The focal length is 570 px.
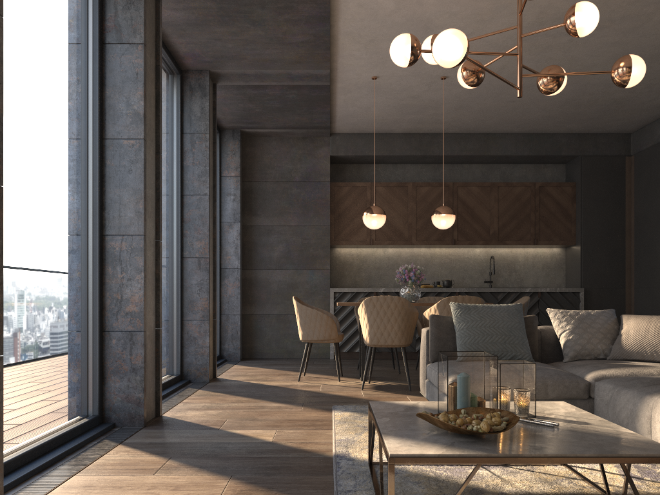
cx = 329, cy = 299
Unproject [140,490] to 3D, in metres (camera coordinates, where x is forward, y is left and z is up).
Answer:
(2.38, 0.79, -0.80)

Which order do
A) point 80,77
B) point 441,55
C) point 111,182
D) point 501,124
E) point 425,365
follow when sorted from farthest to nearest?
point 501,124 → point 425,365 → point 111,182 → point 80,77 → point 441,55

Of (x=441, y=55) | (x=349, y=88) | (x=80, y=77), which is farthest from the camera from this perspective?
(x=349, y=88)

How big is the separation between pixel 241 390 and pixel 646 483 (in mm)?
3365

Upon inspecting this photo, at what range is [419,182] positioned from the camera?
26.9 ft

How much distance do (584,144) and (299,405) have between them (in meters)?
5.78

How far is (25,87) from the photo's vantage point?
2.73 meters

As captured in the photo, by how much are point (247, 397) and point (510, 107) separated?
460 centimetres

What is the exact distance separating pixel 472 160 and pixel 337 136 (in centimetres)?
195

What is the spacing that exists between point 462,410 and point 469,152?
6190mm

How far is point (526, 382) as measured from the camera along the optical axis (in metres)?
2.32

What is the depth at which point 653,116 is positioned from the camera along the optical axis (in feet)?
23.0

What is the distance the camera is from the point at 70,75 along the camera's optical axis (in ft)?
10.5

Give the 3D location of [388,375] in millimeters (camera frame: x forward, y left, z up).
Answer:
(6010, -616, -800)

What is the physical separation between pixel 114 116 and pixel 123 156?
256mm

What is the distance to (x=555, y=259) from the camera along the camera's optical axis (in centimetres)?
820

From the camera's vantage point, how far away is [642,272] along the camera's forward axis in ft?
24.3

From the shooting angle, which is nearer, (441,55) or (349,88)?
(441,55)

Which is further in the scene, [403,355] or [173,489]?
[403,355]

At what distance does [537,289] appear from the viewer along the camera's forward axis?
7.60 m

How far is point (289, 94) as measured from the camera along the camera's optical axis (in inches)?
241

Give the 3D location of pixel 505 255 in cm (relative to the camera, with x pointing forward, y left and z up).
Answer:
(820, -253, 64)

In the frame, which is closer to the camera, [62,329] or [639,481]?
[639,481]
